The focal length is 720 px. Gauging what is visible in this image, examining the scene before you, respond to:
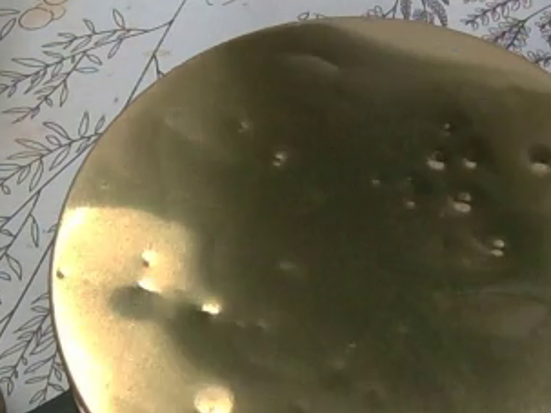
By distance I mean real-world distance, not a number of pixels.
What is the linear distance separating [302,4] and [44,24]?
0.244ft

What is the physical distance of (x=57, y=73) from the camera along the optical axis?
208 millimetres

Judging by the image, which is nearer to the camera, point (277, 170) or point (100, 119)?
point (277, 170)

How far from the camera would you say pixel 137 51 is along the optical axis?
0.210 metres

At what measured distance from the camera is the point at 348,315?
0.283 ft

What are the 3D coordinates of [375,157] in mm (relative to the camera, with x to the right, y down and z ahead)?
(14, -7, 98)

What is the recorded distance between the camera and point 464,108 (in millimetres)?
102

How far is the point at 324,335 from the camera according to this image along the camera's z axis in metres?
0.085

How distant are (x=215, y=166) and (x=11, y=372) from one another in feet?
0.288

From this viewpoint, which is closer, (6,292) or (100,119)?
(6,292)

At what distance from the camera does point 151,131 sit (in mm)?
104

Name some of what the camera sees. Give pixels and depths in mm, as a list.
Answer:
- round gold tin (357, 282): 88 mm

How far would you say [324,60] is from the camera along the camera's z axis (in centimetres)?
10.9

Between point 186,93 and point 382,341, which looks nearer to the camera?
point 382,341

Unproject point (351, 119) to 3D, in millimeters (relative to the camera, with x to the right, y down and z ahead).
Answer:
(11, -12, 103)

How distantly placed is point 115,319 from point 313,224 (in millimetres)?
27

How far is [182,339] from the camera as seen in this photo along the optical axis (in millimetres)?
87
